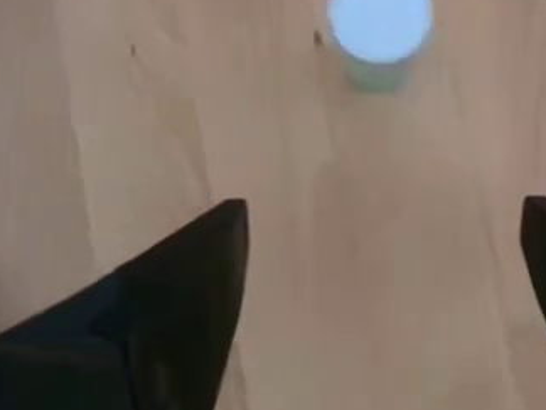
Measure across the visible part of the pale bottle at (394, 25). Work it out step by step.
Real size ≈ 2.6 cm
Opposite edges: (330, 32), (433, 22)
Apparent size = √((433 - 330)² + (32 - 22)²) = 103 px
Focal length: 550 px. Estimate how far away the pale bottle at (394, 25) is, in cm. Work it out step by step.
Depth = focal length × real size / apparent size = 550 × 2.6 / 103 = 13.9 cm
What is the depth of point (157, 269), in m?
0.074
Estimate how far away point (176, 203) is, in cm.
19.7
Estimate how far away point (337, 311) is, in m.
0.191
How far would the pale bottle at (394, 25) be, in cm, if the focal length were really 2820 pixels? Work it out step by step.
Depth = focal length × real size / apparent size = 2820 × 2.6 / 103 = 71.2 cm
